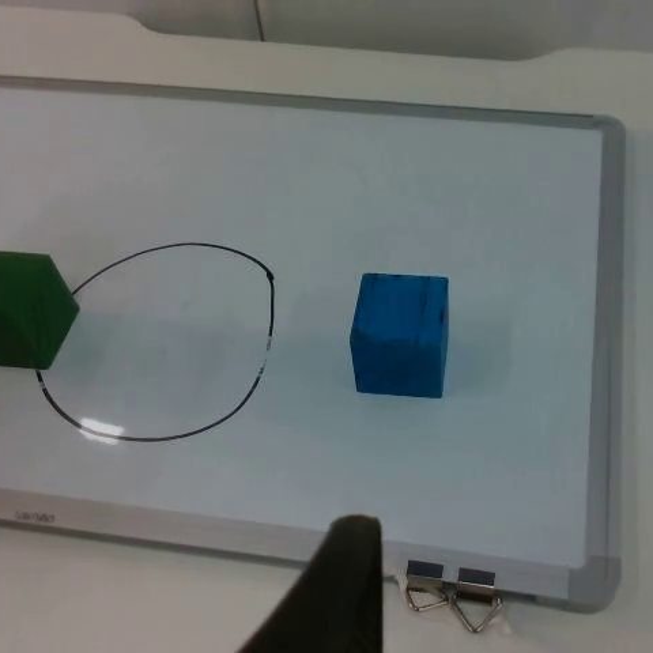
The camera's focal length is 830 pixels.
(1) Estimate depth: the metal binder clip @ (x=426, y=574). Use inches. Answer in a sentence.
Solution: Relative to the camera, the metal binder clip @ (x=426, y=574) sits at a depth of 15.5 in.
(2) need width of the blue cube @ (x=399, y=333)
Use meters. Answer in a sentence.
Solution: The blue cube @ (x=399, y=333) measures 0.051 m across.
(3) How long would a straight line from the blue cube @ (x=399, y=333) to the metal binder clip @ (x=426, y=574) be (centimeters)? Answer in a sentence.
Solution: The blue cube @ (x=399, y=333) and the metal binder clip @ (x=426, y=574) sit about 12.1 cm from each other.
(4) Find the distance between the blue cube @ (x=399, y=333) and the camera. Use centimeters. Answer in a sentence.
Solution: The camera sees the blue cube @ (x=399, y=333) at a depth of 43.0 cm.
